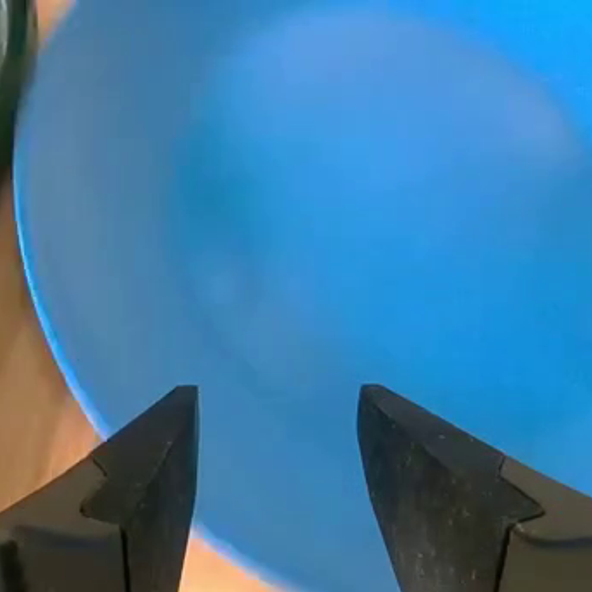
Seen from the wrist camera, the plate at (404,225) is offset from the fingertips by 44 mm to the right.
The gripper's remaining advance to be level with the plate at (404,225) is 81 mm.
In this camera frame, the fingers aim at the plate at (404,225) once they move up.
